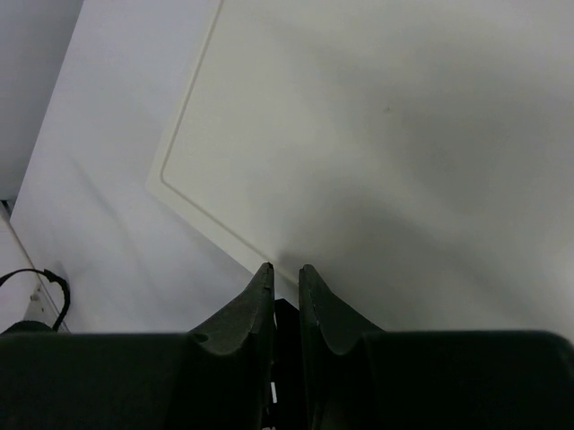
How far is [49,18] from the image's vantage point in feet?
1.876

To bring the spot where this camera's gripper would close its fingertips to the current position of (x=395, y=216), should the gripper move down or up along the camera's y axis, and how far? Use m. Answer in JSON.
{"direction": "up", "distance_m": 0.023}

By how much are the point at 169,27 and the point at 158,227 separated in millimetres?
248

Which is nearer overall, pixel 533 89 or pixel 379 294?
pixel 533 89

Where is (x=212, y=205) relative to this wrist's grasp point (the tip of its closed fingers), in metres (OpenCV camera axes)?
(-0.039, -0.029, 0.034)

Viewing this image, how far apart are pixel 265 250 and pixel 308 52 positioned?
0.295 feet

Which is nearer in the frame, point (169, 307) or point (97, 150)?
point (169, 307)

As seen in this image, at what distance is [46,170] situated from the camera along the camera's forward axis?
1.941 feet

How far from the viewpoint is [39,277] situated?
59.6 cm

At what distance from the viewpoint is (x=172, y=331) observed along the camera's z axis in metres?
0.427

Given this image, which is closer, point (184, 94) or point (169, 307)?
point (184, 94)

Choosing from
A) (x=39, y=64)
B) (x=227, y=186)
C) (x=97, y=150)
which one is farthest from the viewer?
(x=39, y=64)

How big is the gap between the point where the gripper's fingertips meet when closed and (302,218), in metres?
0.023

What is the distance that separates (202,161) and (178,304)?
11.13 inches

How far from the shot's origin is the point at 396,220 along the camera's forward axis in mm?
131

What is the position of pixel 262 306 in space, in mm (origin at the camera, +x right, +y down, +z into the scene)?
(-9, 24, 97)

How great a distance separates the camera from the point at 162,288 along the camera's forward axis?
43.5cm

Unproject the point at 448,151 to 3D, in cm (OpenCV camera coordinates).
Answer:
(5.3, -2.3, 12.1)

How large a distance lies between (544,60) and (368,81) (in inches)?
2.25

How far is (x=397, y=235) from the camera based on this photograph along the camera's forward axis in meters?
0.130

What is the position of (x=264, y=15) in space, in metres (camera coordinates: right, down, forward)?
(-0.014, -0.097, 0.167)

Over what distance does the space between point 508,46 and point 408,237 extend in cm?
7.0

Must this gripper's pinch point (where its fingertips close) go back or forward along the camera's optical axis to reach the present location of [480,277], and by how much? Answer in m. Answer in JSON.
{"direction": "back", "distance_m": 0.035}

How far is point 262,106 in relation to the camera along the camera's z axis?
16.6 cm

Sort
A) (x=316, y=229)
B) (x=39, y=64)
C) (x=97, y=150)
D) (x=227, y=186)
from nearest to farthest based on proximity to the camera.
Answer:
1. (x=316, y=229)
2. (x=227, y=186)
3. (x=97, y=150)
4. (x=39, y=64)

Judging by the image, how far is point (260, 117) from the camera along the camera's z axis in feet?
0.545

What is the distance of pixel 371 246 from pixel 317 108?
62mm
